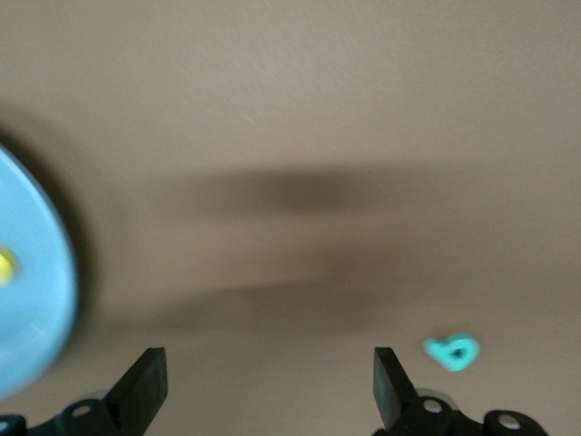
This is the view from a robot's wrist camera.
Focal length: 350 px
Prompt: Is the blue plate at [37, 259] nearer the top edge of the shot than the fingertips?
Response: yes

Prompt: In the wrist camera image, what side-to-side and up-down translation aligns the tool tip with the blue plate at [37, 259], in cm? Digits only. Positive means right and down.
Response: [-15, -3]

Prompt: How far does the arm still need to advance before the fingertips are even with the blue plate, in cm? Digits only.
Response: 6

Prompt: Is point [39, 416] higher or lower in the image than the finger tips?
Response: lower

